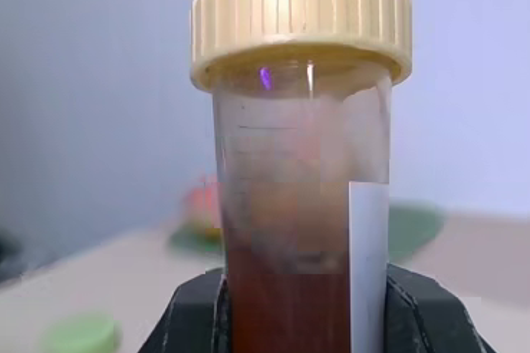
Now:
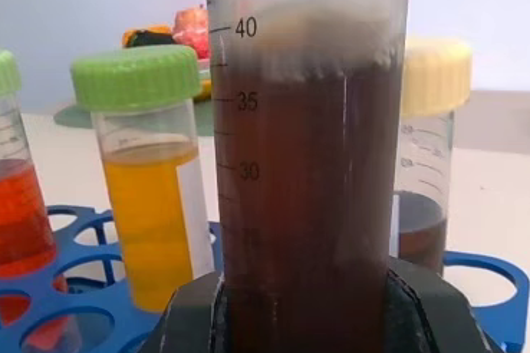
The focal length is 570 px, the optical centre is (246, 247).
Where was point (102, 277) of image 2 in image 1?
out of view
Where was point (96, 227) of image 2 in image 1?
out of view
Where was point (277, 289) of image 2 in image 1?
moved
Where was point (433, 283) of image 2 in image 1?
on the gripper
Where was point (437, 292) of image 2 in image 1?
on the gripper
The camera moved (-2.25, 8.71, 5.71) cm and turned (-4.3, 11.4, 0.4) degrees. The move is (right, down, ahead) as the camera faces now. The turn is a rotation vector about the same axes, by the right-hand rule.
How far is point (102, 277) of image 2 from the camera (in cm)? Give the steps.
Match in image 1: out of view, so can't triangulate
Estimated depth ≈ 22.3 cm
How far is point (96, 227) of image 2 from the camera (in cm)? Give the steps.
Match in image 1: out of view, so can't triangulate
Estimated depth ≈ 24.9 cm
